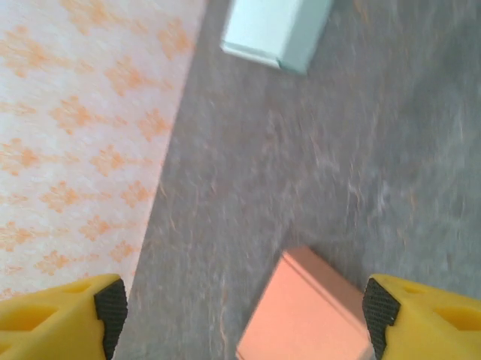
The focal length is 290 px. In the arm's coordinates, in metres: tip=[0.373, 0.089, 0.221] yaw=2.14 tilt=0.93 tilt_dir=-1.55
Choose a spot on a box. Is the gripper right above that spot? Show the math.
Box: at (308, 318)
Where the gripper would land: (442, 219)
Offset right in the picture ≈ -0.094 m
Offset up in the picture ≈ -0.100 m
Picture right, in the arm's axes = (cos(yaw), sin(yaw)) = (cos(2.14), sin(2.14)) = (-0.539, 0.842)
Picture up, in the arm's axes = (-sin(yaw), cos(yaw)) = (-0.842, -0.539)
Move = offset right × picture right + offset up × picture up = -0.094 × (-0.539, 0.842) + (-0.100) × (-0.842, -0.539) = (0.135, -0.025) m
New position = tip + move = (0.373, 0.089) + (0.135, -0.025) = (0.508, 0.064) m
Length of the move = √(0.135² + (-0.025)²) = 0.137 m
Lined up (within 0.02 m)? 0.137 ≥ 0.02, so no
